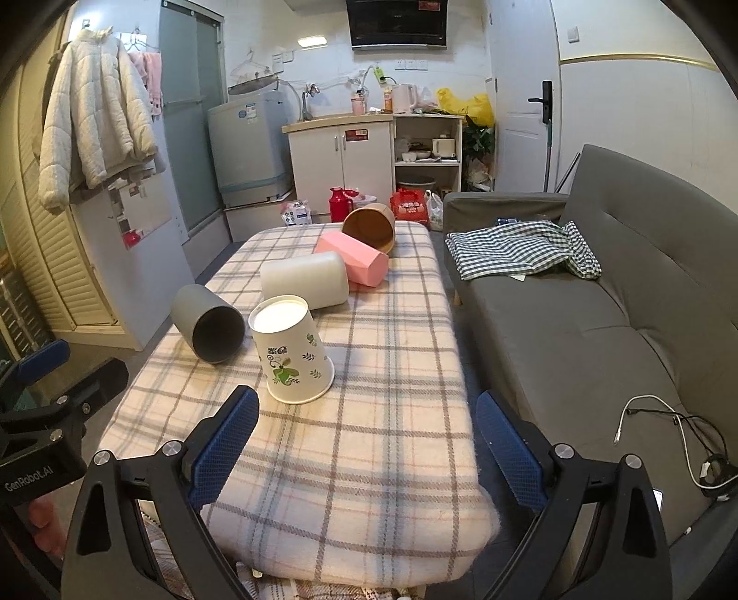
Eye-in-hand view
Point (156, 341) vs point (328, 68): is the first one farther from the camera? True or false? false
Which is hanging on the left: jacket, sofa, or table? Jacket
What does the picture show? A small living space with a plaid-covered table holding several cups and containers, a sofa on the right, and a kitchen counter at the back.
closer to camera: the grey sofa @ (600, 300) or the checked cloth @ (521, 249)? the grey sofa
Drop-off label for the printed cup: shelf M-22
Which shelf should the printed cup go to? Shelf M-22
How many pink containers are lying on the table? There is one pink container lying on the table.
